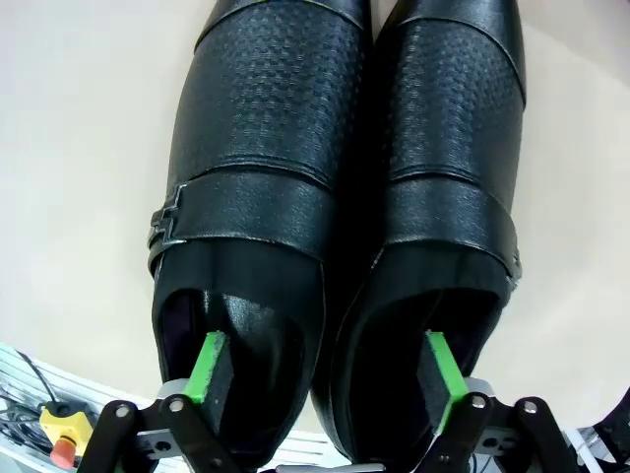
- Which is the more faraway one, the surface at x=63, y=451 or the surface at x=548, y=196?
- the surface at x=63, y=451
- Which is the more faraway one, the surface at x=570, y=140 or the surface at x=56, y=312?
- the surface at x=56, y=312
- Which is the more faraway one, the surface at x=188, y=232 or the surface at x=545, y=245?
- the surface at x=545, y=245
